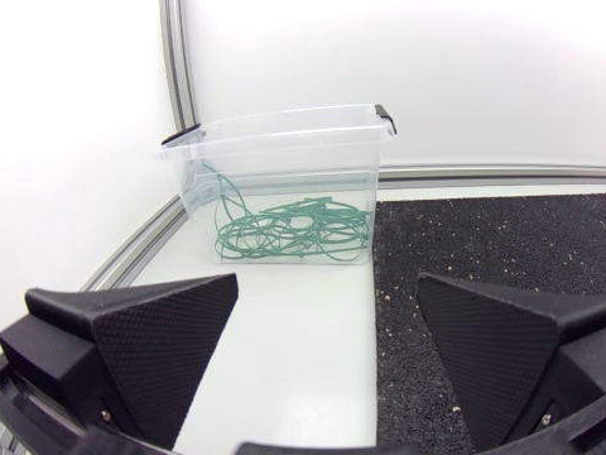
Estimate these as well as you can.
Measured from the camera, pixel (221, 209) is 343mm away.
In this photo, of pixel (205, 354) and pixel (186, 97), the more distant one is pixel (186, 97).
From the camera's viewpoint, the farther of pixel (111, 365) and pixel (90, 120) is pixel (90, 120).
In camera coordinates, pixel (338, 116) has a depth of 416mm.
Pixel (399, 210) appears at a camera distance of 438mm.
